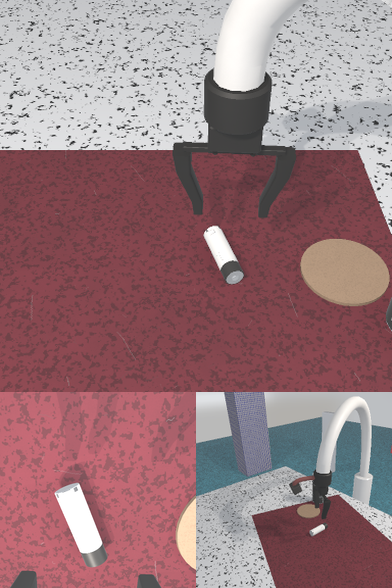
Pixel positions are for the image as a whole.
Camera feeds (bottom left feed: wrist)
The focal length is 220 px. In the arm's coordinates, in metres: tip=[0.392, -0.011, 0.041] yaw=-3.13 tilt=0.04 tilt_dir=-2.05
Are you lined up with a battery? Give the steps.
Battery: at (81, 524)
Spot straight below the gripper: (86, 537)
Error right in the image ~ -0.005 m
Error up in the image ~ 0.010 m
Image right, in the arm's axes = (cos(yaw), sin(yaw)) = (cos(-3.13), sin(-3.13)) = (-1.000, -0.012)
Image up, in the arm's axes = (-sin(yaw), cos(yaw)) = (0.012, -1.000)
Move = error right * image right + error up * image up = -0.005 * (-1.000, -0.012) + 0.010 * (0.012, -1.000) = (0.005, -0.010) m
Goal = tip + move = (0.392, -0.011) + (0.005, -0.010) = (0.397, -0.021) m
Length of the move = sqrt(0.005**2 + (-0.010)**2) = 0.011 m
Lined up (within 0.02 m)? 0.011 < 0.02, so yes
